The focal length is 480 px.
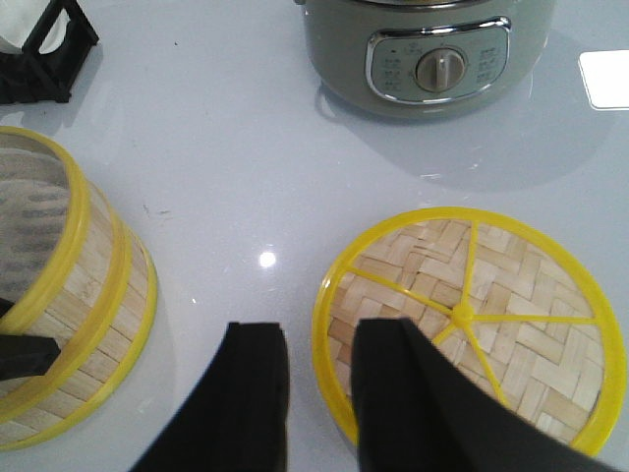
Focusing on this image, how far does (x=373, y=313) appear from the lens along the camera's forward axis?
14.25 inches

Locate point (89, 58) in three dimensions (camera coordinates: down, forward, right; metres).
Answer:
(-0.215, 0.632, -0.287)

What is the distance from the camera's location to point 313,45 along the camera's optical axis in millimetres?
480

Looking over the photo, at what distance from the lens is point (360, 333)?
0.102 m

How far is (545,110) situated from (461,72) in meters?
0.128

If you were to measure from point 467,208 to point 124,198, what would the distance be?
13.15 inches

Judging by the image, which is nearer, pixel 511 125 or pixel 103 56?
pixel 511 125

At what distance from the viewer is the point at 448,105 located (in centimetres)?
44.7

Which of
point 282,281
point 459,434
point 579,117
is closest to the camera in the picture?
point 459,434

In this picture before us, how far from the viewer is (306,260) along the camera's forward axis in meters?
0.429

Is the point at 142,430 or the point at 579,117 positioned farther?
the point at 579,117

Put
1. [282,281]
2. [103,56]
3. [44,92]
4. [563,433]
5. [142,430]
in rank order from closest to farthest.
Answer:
[563,433]
[142,430]
[282,281]
[44,92]
[103,56]

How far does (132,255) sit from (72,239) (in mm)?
84

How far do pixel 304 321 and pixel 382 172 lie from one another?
16.6 cm

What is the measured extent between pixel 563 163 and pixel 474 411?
0.436 metres

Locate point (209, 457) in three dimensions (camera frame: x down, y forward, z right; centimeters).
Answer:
(3.2, 6.6, -1.4)

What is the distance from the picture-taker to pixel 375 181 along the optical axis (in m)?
0.465

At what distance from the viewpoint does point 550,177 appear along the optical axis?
1.444ft

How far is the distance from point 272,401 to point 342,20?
39.3 centimetres

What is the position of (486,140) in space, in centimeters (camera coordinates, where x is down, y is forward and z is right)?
(-8.2, 47.3, 17.0)

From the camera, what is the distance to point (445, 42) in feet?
1.283

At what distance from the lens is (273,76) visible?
22.30 inches

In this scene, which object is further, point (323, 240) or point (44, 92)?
point (44, 92)
